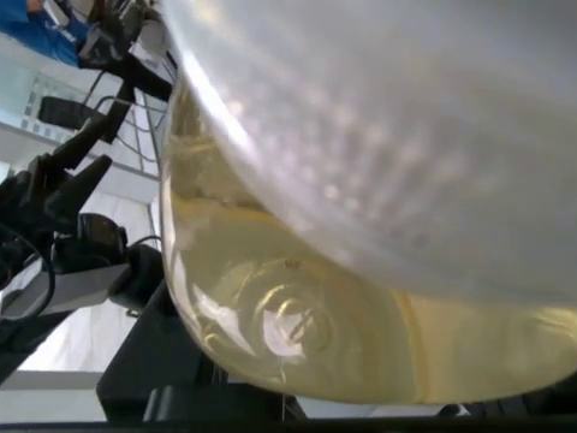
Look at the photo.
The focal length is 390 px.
pixel x=1, y=314 depth estimate:
0.44 metres
further back: pixel x=66, y=164 or pixel x=144, y=164:
pixel x=144, y=164
pixel x=136, y=227 camera depth:
2.82 metres
shallower of pixel x=105, y=197 and pixel x=23, y=286:
pixel x=23, y=286
